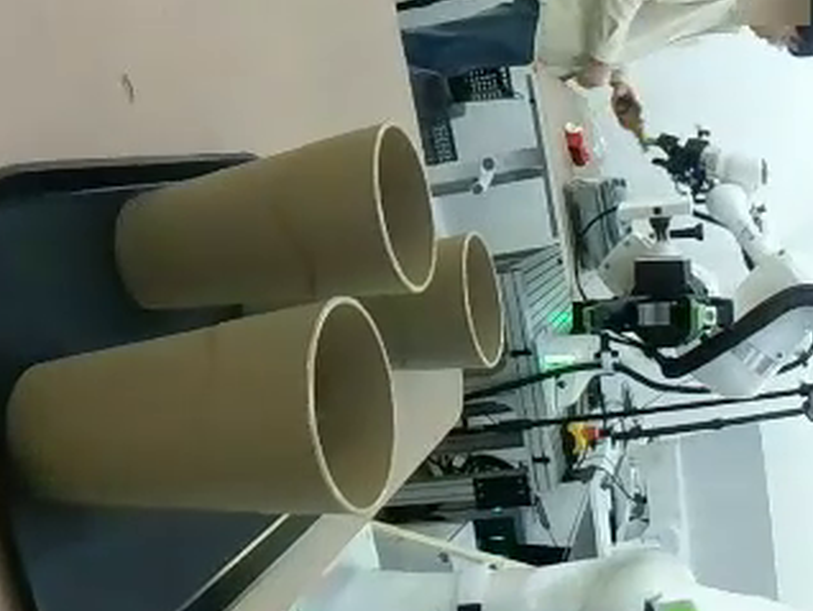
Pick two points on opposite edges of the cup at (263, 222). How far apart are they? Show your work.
Real size: about 16.6 cm
Edge pixels: (117, 237), (430, 206)
Size in the image = sqrt((430 - 117)^2 + (237 - 206)^2) = 315 px
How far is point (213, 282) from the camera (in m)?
0.46
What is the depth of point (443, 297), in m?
0.54
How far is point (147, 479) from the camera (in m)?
0.35
